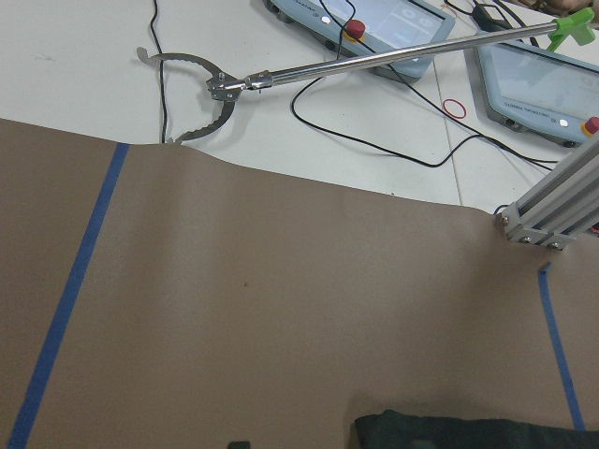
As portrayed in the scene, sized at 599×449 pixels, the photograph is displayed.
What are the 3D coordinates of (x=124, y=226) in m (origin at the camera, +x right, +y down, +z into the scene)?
(-0.137, 0.000, 0.339)

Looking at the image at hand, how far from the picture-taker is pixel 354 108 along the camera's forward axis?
0.644 m

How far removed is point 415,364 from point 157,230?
0.227m

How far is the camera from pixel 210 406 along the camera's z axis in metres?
0.288

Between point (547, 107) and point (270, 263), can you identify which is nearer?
point (270, 263)

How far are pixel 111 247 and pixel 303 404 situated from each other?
0.597 feet

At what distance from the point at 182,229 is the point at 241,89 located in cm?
28.4

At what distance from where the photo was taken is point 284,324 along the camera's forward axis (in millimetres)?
330

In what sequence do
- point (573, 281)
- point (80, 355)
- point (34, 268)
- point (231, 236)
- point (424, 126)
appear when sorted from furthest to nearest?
point (424, 126) → point (573, 281) → point (231, 236) → point (34, 268) → point (80, 355)

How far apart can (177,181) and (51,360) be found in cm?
16.5

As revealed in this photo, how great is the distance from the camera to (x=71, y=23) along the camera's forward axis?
59.0 cm

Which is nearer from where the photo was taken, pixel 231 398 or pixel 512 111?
pixel 231 398

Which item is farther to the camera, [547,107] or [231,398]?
[547,107]

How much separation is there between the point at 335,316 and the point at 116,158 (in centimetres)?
22.6

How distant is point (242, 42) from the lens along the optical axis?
65.8 centimetres

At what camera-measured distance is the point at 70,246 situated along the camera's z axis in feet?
1.051

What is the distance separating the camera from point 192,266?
33.6 cm

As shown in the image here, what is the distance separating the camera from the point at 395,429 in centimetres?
30.3

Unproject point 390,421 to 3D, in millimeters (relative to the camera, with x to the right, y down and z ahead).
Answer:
(64, 137, 306)

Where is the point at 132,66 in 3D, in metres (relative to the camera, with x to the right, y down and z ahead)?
(-0.222, -0.213, 0.577)

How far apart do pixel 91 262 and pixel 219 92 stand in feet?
1.037

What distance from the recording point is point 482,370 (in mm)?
349

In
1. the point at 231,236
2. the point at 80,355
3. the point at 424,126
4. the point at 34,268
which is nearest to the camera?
the point at 80,355
